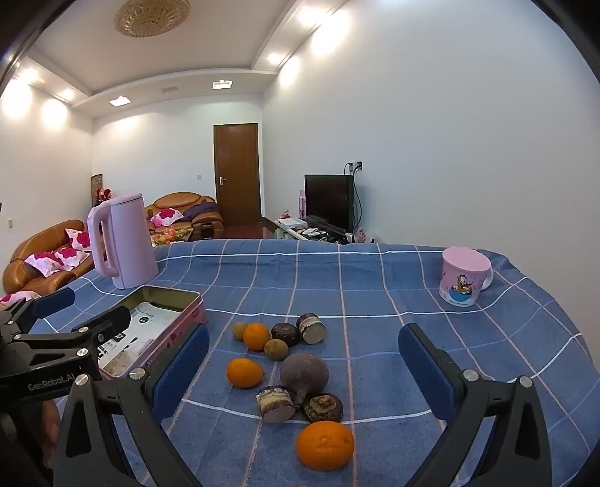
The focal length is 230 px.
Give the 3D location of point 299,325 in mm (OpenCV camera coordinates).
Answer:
(-4, 91, 304)

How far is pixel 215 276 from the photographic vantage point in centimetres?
48.9

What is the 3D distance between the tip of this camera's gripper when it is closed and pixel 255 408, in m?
0.14

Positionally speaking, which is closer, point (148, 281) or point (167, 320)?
point (167, 320)

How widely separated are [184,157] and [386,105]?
3690 millimetres

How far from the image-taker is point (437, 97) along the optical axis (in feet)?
2.84

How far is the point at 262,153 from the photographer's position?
414.1cm

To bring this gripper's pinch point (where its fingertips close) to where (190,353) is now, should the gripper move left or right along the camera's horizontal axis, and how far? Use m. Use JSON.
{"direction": "left", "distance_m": 0.050}

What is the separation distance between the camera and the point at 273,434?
0.549 feet

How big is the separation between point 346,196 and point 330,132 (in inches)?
30.41

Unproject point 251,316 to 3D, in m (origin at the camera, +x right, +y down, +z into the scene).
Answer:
(-0.081, 0.094, 0.355)

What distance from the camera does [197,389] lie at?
8.32 inches

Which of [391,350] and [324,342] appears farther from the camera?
[324,342]

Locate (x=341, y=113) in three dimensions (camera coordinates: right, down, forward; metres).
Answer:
(0.340, -1.266, 1.712)

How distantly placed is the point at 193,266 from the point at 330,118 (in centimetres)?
197.2

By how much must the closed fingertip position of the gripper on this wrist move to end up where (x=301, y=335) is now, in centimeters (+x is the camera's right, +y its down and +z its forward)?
(-0.2, 6.6, 16.2)

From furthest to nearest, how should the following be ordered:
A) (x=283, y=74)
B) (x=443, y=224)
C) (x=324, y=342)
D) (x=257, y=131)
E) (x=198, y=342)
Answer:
(x=257, y=131) > (x=283, y=74) > (x=443, y=224) > (x=324, y=342) > (x=198, y=342)

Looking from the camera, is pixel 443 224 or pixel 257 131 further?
pixel 257 131

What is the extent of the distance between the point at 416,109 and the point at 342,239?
106.8 cm

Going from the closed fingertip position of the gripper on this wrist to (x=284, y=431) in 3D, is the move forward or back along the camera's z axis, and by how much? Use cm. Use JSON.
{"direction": "forward", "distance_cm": 4.2}

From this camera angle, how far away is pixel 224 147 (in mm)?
3838

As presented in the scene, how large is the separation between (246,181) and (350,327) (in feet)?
14.36

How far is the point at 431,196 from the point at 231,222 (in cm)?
385.4

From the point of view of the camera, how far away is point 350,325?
33.0cm

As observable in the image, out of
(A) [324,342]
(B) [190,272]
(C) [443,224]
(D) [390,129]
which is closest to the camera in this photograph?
(A) [324,342]

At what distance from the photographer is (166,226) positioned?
2912 millimetres

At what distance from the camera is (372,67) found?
3.944 ft
